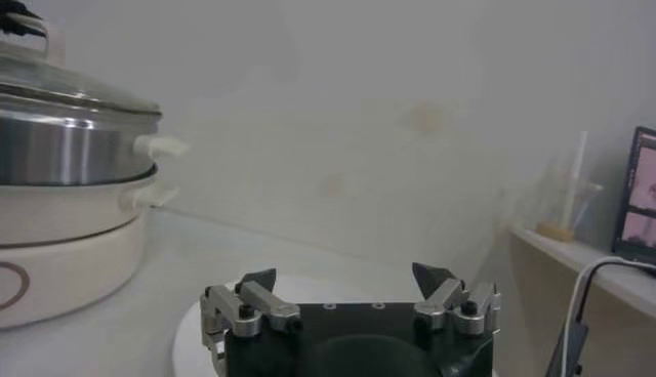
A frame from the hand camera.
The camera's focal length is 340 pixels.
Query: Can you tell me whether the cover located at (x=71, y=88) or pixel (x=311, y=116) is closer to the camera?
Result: cover located at (x=71, y=88)
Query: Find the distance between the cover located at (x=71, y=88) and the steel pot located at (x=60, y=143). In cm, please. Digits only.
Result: 5.1
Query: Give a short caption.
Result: Gripper near a lidded cooker
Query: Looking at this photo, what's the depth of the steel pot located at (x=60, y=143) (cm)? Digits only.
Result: 29.8
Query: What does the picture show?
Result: A robot gripper is over a white surface with a round white object beneath it, a lidded steamer-style cooker on the left, and a shelf holding a screen on the right.
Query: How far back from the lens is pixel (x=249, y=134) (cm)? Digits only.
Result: 68.7
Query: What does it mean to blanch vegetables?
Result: Boil briefly, then cool in ice water
